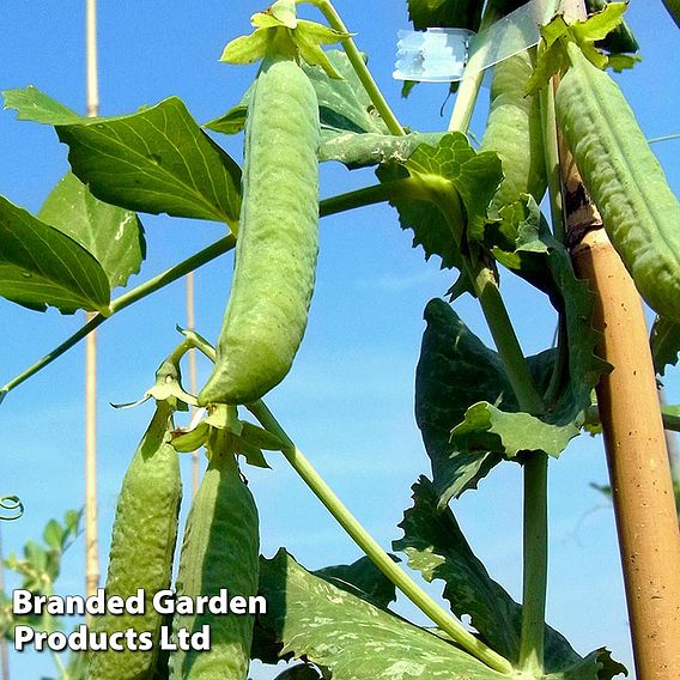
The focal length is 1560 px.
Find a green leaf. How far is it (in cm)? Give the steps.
Pixel: (353, 631)
Opposite edges: (260, 590), (499, 679)
Apparent span = √((499 - 260)² + (679 - 590)²) = 255 px
True span ≈ 6.7 cm
Depth = focal length × true span / apparent span = 1560 × 6.7 / 255 = 41.0 cm
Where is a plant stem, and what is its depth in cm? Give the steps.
Pixel: (533, 465)
Opposite edges: (454, 192), (540, 669)
Apparent span = √((540 - 454)² + (669 - 192)²) = 485 px
True span ≈ 13.0 cm
Depth = focal length × true span / apparent span = 1560 × 13.0 / 485 = 41.8 cm
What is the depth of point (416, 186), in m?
0.429
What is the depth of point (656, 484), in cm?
39.2
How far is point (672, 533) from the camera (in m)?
0.389
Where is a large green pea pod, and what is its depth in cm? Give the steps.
Pixel: (271, 238)
Opposite edges: (249, 401), (292, 61)
Apparent span = √((292 - 249)² + (401 - 61)²) = 343 px
True span ≈ 7.7 cm
Depth = focal length × true span / apparent span = 1560 × 7.7 / 343 = 35.0 cm
